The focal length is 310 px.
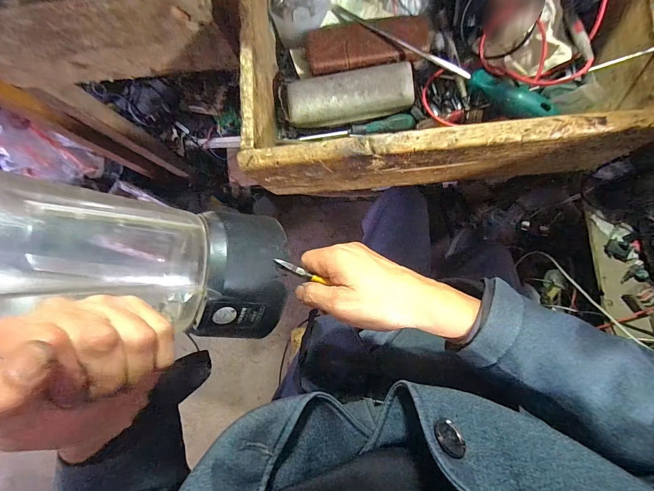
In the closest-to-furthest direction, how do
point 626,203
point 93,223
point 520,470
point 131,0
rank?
point 520,470 < point 93,223 < point 131,0 < point 626,203

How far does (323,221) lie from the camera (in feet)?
3.450

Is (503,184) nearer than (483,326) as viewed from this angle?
No

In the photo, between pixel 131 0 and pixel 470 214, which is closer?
pixel 131 0

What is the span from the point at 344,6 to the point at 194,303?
397mm

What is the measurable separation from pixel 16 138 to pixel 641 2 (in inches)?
53.54

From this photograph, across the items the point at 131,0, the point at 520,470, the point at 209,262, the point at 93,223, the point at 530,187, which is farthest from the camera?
the point at 530,187

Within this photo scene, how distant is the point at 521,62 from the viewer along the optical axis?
1.129 feet

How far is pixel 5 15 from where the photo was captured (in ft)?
1.212

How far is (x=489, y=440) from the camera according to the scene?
190 mm

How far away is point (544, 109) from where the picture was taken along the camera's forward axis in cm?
29.8

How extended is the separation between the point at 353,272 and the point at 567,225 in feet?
2.322

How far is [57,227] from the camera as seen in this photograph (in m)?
0.212

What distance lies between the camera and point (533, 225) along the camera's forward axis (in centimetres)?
78.8

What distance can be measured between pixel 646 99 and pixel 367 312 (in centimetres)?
32.1

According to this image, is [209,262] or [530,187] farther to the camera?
[530,187]

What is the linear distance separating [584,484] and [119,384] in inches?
10.28

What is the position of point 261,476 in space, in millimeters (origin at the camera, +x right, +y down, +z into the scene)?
(-49, 172, 230)

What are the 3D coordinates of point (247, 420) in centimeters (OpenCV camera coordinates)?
(-5.9, 13.0, 23.0)

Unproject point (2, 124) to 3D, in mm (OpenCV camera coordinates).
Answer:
(-955, -356, 909)

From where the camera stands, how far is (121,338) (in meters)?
0.182

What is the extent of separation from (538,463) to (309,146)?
11.43 inches

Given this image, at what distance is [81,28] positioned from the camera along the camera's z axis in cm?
38.4
